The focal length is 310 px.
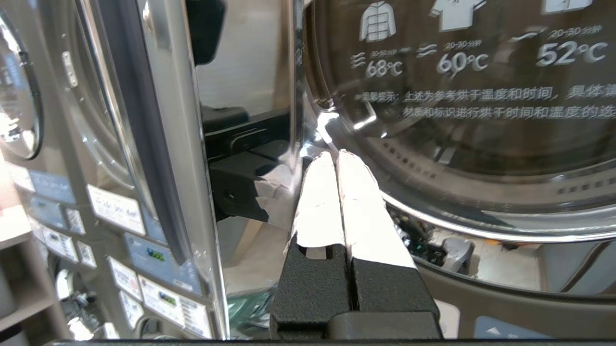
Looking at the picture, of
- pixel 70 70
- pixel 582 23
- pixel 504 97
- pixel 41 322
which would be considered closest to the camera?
pixel 582 23

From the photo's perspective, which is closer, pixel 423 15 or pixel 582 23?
pixel 582 23

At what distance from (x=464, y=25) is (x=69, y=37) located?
0.89 meters

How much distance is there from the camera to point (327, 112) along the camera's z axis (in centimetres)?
38.4

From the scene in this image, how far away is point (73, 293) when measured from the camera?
1222 millimetres

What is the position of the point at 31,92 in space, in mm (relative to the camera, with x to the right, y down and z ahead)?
(-808, -235, 906)

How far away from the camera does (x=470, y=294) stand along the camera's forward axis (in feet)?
1.15

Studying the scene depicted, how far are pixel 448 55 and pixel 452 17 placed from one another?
33 millimetres

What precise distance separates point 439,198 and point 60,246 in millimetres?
1306

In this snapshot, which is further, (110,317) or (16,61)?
(110,317)

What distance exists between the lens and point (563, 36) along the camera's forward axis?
0.25 metres

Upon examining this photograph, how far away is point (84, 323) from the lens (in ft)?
4.18

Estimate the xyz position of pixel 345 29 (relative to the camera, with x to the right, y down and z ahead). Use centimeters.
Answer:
(3.9, -15.7, 34.2)

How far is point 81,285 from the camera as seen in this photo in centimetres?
114.1

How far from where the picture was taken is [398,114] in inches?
13.40

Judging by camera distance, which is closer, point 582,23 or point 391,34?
point 582,23

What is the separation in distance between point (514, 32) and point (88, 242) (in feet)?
3.80

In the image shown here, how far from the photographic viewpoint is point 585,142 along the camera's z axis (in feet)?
0.87

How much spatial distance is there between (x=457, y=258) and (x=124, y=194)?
733 millimetres

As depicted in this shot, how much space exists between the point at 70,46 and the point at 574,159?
101.2 cm

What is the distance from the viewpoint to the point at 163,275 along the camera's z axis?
76.6cm

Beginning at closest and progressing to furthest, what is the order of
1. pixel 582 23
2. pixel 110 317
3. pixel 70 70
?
1. pixel 582 23
2. pixel 70 70
3. pixel 110 317

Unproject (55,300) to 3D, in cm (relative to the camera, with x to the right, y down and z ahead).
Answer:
(-114.5, 57.1, 140.6)
